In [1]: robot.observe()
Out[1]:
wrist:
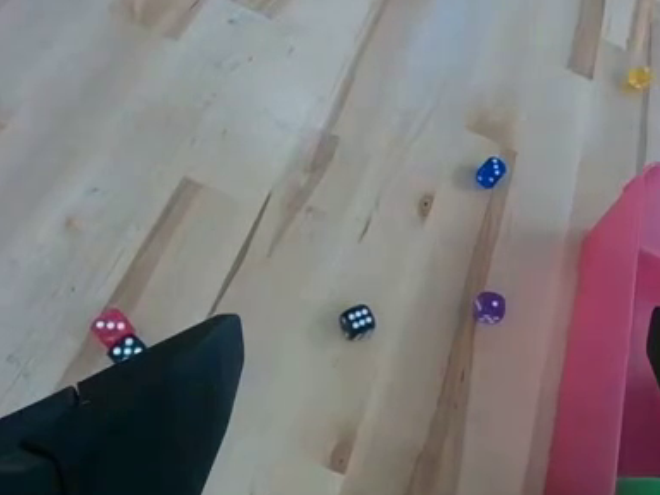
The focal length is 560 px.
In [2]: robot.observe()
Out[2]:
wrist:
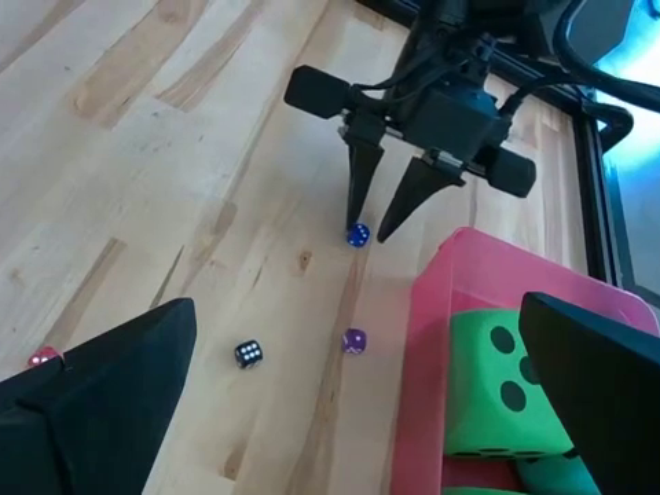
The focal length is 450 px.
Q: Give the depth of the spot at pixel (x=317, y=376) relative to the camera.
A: 11.8 inches
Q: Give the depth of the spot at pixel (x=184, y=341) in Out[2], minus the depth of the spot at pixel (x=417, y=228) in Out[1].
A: -8.6 inches
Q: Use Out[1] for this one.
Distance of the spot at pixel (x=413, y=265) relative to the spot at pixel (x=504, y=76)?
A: 6.7 inches
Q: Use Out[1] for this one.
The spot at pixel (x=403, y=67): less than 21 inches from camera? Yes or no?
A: yes
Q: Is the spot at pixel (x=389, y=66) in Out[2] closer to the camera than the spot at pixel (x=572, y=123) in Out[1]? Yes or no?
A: no
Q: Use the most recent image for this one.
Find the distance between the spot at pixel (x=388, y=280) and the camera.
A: 14.1 inches
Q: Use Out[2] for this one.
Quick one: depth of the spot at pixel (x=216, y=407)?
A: 10.5 inches
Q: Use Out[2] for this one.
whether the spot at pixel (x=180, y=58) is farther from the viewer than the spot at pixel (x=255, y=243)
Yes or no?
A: yes
